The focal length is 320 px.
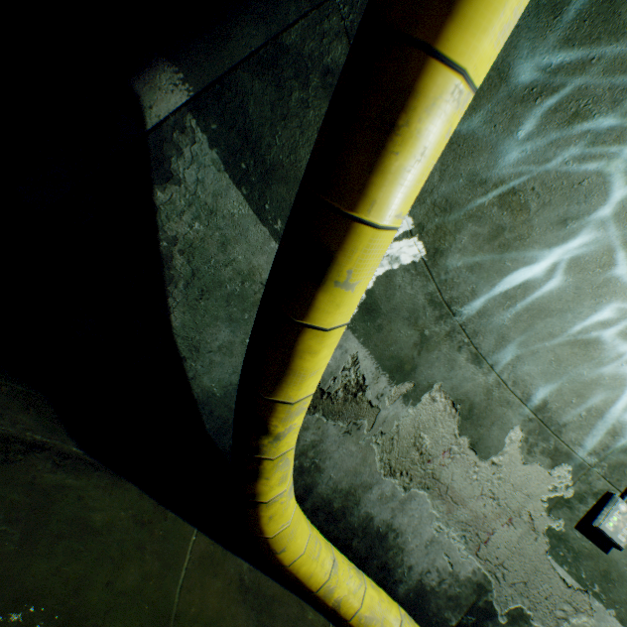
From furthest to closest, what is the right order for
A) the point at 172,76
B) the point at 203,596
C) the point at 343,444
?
1. the point at 343,444
2. the point at 203,596
3. the point at 172,76

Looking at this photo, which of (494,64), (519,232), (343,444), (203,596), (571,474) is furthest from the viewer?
(571,474)

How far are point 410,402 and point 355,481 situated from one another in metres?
0.98

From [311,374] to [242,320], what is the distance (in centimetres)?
95

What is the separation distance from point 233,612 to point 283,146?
3.17m

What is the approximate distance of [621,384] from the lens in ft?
10.4

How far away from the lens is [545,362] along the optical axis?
3342 millimetres

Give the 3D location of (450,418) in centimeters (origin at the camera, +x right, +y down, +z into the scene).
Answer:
(148, 113, 341)

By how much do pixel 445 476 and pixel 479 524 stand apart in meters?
0.59

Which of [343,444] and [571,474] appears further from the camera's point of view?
[571,474]

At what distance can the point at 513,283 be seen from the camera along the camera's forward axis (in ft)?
10.0

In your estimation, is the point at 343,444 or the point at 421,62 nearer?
the point at 421,62

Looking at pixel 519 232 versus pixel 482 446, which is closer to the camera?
pixel 519 232

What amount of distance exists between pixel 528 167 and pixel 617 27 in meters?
0.82

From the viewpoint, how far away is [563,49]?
192 centimetres

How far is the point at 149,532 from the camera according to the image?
2.07 m

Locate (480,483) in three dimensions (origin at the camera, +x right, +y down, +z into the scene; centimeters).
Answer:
(180, 184, 342)

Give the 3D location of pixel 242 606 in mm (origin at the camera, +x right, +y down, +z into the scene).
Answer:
(-524, 2160, 2340)

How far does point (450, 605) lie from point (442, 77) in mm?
4422

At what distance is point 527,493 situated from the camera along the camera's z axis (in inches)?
133

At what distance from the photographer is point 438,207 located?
2.61 meters

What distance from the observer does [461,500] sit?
339cm

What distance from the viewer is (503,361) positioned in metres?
3.38
